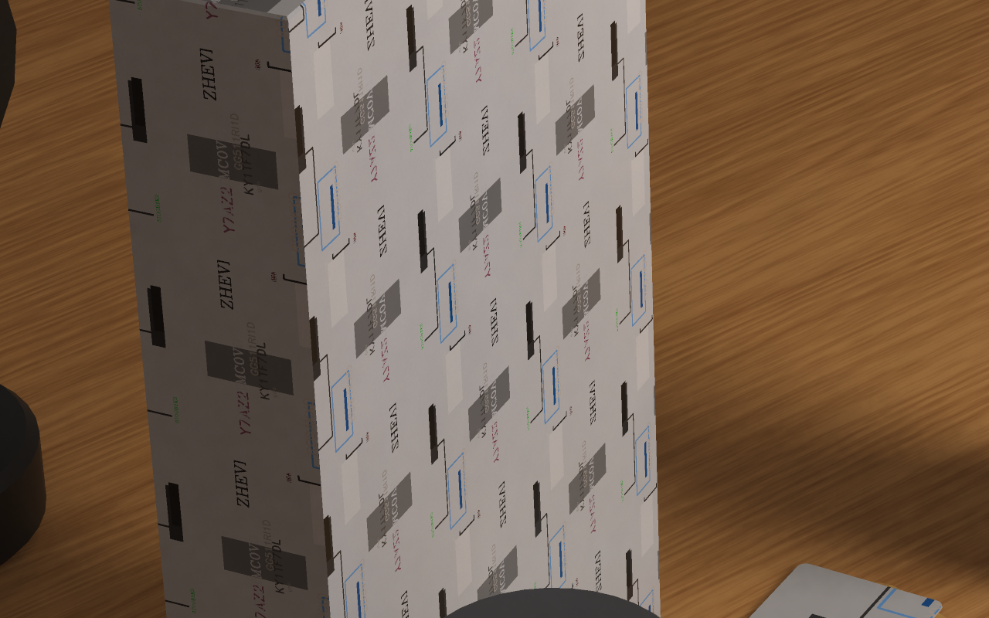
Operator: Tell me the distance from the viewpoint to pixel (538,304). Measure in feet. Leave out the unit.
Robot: 4.2
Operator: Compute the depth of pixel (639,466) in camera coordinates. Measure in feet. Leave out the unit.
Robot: 4.6
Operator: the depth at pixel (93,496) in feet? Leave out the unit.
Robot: 5.0
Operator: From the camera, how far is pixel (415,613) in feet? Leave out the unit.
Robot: 4.1
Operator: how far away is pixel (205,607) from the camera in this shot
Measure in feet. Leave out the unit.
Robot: 4.0
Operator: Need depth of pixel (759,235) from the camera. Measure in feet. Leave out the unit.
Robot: 5.5
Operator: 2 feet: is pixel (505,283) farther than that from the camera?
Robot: Yes.
